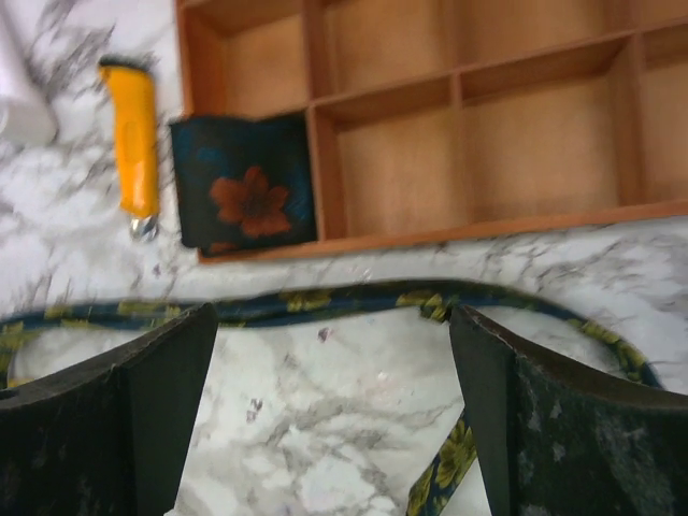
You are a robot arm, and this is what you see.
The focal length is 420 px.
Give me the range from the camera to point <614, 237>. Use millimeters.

It's roughly 243 mm from the lens.

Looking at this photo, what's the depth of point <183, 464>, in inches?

I'd say 4.7 in.

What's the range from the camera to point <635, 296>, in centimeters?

Its depth is about 24.1 cm.

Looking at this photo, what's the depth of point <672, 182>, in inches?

Point <672, 182> sits about 9.1 in away.

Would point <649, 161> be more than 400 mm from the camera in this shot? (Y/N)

N

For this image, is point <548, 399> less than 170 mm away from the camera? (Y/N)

Y

